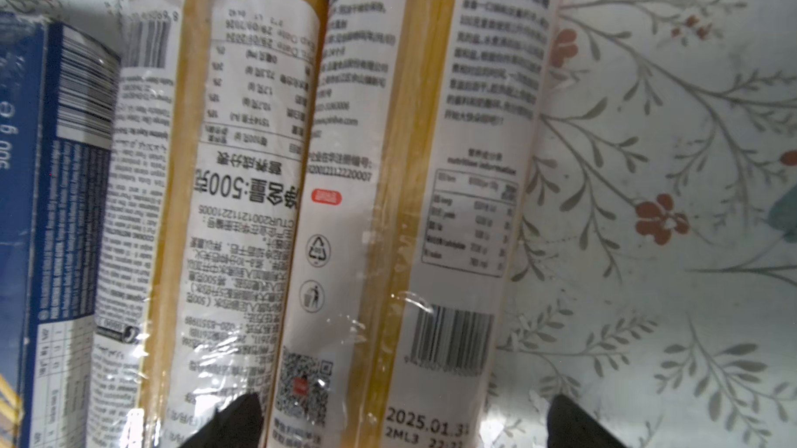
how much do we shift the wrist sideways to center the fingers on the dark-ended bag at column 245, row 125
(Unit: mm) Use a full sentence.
To be in line with the dark-ended bag at column 245, row 125, the fingertips should slide 55mm left.

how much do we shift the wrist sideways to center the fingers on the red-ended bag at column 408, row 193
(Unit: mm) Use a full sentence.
To be in line with the red-ended bag at column 408, row 193, the fingertips should slide 3mm right.

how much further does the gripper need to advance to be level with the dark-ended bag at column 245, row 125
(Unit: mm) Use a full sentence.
The dark-ended bag at column 245, row 125 lies ahead of the gripper tips, along the gripper axis, by 51mm.

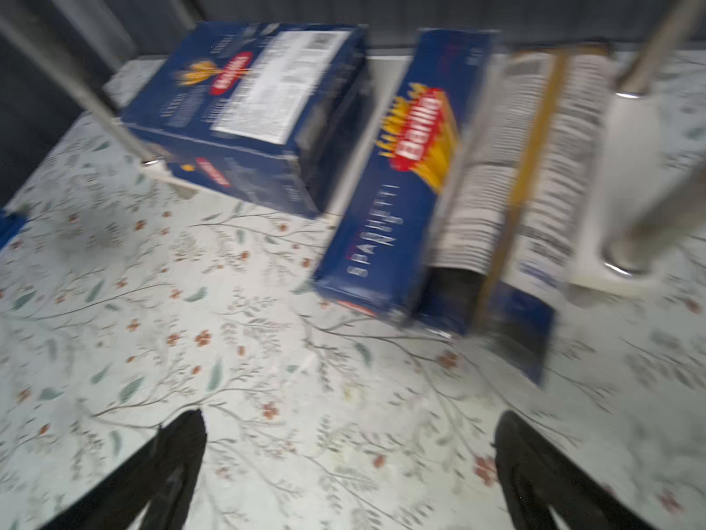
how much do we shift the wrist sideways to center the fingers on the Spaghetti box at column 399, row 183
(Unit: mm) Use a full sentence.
To be in line with the Spaghetti box, the fingertips should slide 38mm right.

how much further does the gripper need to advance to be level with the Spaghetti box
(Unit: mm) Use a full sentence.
The Spaghetti box lies ahead of the gripper tips, along the gripper axis, by 149mm.

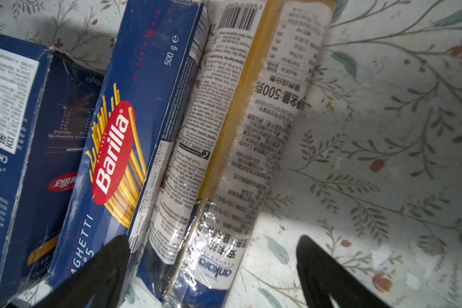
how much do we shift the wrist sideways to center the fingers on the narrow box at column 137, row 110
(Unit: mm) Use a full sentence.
To be in line with the narrow box at column 137, row 110, the fingertips should slide 58mm left.

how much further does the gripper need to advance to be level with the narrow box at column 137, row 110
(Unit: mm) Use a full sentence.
The narrow box at column 137, row 110 lies ahead of the gripper tips, along the gripper axis, by 79mm.

